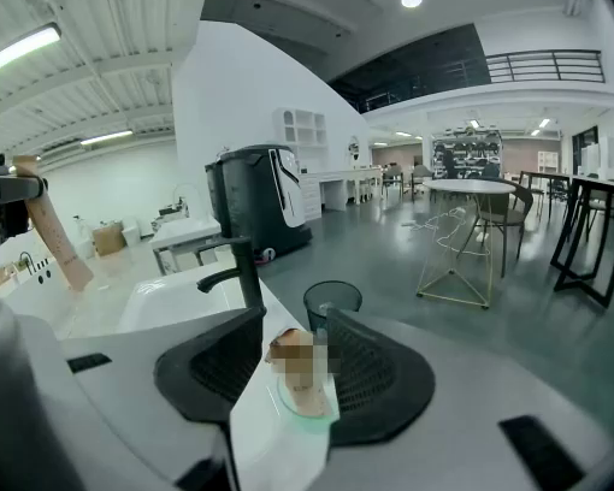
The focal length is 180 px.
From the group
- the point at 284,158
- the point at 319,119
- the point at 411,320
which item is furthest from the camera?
the point at 319,119

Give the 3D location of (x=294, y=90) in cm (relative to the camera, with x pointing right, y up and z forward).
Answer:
(-19.6, 277.1, 256.3)

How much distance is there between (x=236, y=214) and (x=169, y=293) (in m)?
1.189

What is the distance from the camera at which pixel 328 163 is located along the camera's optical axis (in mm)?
3309

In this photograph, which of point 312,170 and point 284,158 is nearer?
point 284,158

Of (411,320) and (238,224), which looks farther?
(238,224)

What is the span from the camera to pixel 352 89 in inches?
237.81

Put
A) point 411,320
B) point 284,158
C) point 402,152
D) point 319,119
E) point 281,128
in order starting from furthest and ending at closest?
point 402,152, point 319,119, point 281,128, point 284,158, point 411,320

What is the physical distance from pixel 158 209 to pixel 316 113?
4591 millimetres

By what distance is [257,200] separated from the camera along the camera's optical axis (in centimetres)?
148.9

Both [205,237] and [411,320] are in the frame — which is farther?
[205,237]

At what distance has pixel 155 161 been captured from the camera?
11.484 ft

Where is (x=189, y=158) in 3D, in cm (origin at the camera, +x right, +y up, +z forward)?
(-114.1, 82.5, 142.4)

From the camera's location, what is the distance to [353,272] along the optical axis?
141.2cm

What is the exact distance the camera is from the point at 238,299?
45.3 centimetres

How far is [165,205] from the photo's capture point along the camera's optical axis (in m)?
3.988

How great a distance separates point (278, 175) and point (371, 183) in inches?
142.93

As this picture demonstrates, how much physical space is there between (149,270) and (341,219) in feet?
10.092

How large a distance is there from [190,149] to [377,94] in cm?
697.8

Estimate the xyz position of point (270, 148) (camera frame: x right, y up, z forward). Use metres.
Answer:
(-0.324, 0.862, 1.449)

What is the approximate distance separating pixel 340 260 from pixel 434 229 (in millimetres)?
1402

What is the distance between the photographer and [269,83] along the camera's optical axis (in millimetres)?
2266

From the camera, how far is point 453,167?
3.488 meters
